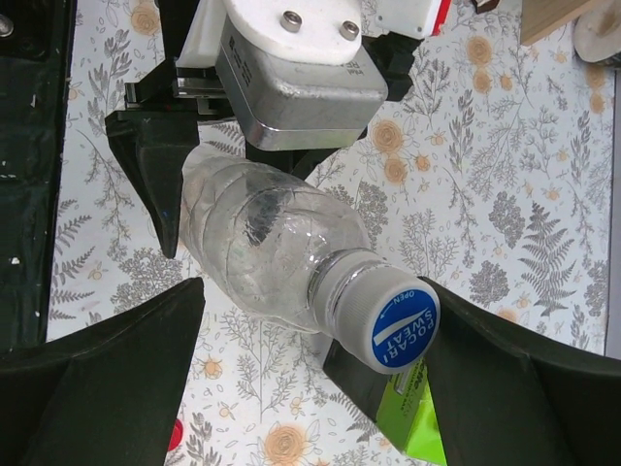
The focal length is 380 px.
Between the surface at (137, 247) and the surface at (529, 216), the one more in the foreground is the surface at (137, 247).
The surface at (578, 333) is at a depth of 53 cm.
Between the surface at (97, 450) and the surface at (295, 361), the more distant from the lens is the surface at (295, 361).
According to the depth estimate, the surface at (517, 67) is 51 cm from the camera.
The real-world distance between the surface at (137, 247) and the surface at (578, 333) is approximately 58 cm.
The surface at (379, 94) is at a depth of 11 cm.
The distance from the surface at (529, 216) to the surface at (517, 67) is 20 cm.
